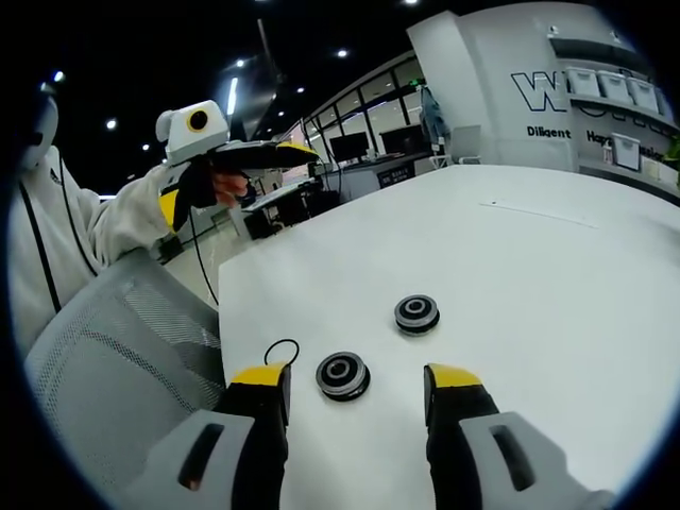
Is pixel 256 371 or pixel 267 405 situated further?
pixel 256 371

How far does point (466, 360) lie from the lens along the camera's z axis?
15.5 centimetres

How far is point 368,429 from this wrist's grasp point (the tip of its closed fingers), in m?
0.061

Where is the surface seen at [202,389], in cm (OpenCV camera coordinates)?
(-20.0, 17.3, 21.9)

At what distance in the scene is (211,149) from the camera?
0.661 feet

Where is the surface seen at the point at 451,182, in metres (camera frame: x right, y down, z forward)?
(0.346, -0.273, 0.692)

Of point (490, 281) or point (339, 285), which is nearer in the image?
point (490, 281)

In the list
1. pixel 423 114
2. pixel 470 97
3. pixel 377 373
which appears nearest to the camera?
pixel 377 373

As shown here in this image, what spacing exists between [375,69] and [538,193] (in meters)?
3.715

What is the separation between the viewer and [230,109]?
9.147 ft

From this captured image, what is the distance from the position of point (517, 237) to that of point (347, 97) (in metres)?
4.894

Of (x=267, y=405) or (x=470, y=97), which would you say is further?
(x=470, y=97)

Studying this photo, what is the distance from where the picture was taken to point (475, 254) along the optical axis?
28.4 centimetres

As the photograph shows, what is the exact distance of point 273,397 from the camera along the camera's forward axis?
2.89 inches

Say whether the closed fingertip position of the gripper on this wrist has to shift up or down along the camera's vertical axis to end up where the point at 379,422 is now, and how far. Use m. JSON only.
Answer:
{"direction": "down", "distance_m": 0.056}

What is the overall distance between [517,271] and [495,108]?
2350mm

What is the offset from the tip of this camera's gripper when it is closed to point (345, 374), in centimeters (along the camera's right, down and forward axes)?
(-0.8, 2.6, 3.4)

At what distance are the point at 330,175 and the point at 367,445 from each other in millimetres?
2831

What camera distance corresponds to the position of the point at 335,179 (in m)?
2.659

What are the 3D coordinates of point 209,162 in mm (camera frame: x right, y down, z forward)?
(-165, -116, 209)

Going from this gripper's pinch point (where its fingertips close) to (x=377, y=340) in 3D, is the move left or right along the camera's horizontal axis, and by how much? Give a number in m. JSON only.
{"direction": "right", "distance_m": 0.022}

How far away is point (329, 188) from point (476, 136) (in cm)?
187.4

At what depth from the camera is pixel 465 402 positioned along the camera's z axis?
6.1cm

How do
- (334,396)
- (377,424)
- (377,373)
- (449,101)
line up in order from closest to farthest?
(377,424)
(334,396)
(377,373)
(449,101)

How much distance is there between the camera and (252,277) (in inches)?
17.21

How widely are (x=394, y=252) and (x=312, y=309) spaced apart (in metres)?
0.161

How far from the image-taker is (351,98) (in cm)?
377.7
